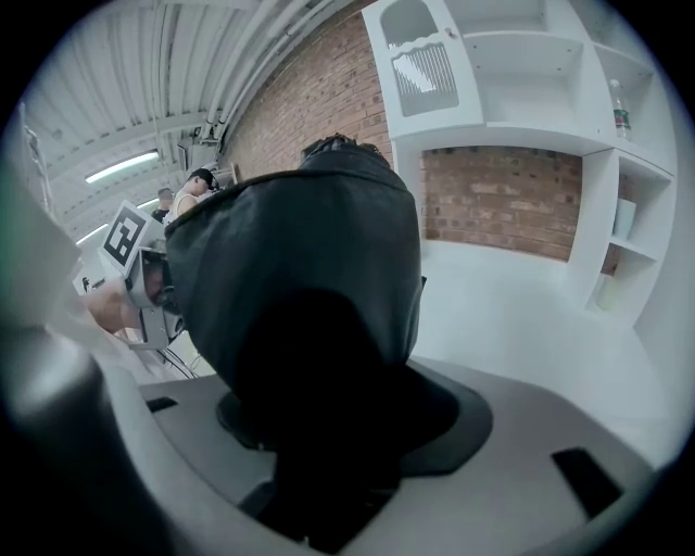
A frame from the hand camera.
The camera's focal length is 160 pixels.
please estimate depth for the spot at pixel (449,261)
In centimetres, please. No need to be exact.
67
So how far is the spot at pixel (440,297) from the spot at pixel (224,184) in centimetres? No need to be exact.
327
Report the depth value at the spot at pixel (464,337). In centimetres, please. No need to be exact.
33
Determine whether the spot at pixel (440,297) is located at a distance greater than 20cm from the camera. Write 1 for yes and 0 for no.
1
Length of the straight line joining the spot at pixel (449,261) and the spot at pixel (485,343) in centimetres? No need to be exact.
46
